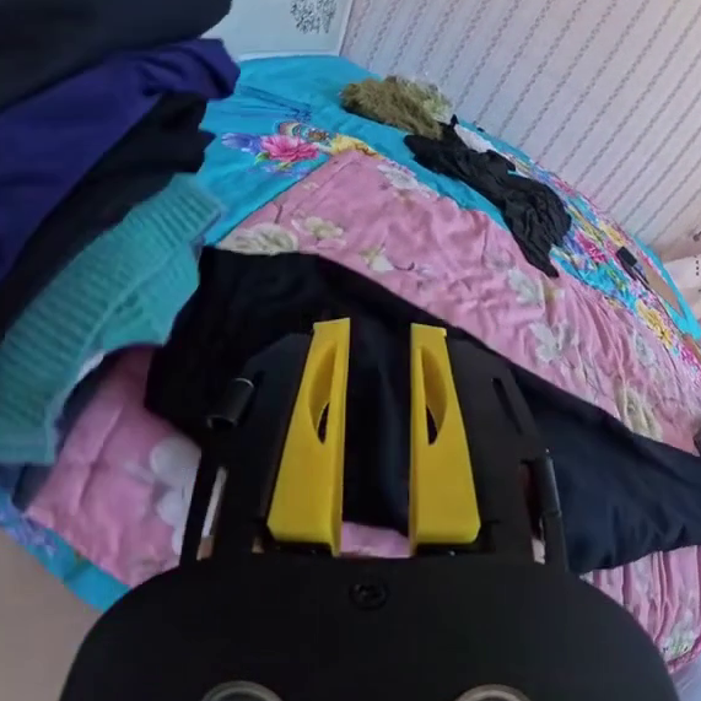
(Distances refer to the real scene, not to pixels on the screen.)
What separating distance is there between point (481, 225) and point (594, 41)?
63.10 inches

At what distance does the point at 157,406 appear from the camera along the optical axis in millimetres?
284

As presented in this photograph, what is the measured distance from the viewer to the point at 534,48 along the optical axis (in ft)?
3.877

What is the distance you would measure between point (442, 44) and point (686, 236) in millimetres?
1959

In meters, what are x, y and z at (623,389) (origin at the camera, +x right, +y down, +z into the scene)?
(0.588, 0.098, 0.607)

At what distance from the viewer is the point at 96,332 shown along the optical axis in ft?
0.597

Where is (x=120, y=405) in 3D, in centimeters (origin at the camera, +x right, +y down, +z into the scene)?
(-21.4, 5.4, 28.3)

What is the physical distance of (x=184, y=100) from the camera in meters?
0.181

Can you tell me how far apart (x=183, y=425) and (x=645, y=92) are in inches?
93.46

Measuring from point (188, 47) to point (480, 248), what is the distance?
0.642m

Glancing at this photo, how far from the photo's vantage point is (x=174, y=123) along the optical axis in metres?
0.191

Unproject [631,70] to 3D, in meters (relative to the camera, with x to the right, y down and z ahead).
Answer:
(1.463, -1.457, 1.035)

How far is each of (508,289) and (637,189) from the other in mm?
1820

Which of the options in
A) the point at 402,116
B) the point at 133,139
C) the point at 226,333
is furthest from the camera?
the point at 402,116

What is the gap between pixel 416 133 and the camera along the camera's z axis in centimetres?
103.4

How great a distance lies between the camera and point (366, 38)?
141.2 centimetres

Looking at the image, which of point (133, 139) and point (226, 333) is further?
point (226, 333)

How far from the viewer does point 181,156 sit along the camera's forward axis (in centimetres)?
21.2

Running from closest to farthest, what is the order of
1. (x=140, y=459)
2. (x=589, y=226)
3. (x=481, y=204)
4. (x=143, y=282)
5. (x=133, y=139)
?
(x=133, y=139), (x=143, y=282), (x=140, y=459), (x=481, y=204), (x=589, y=226)

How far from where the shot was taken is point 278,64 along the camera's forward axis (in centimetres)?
102.2

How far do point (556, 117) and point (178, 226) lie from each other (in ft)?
6.771

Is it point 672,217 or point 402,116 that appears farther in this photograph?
point 672,217

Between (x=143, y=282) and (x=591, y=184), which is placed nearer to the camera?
(x=143, y=282)
